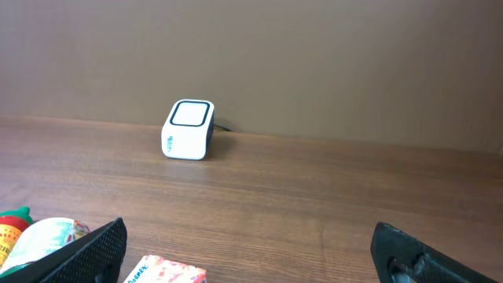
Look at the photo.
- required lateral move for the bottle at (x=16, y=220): left
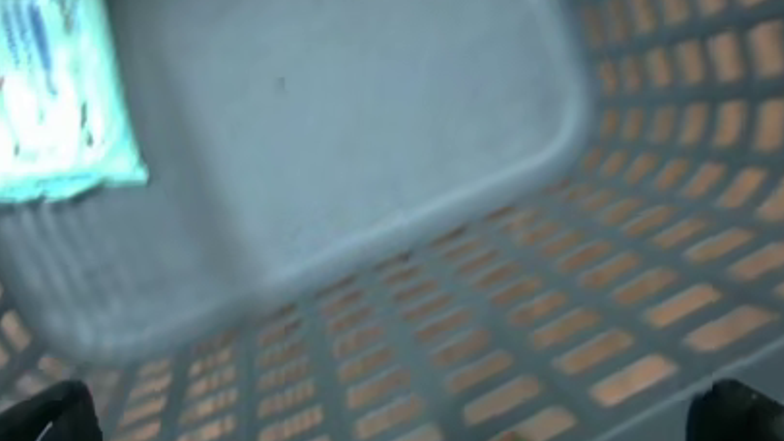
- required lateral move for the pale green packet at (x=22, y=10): left
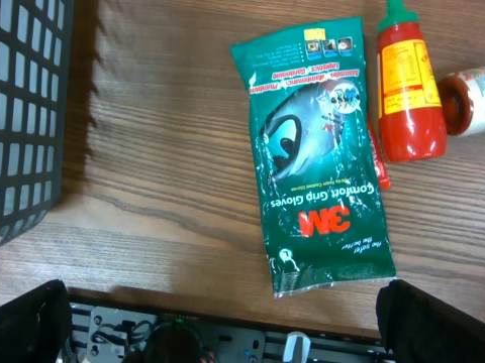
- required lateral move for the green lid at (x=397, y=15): right
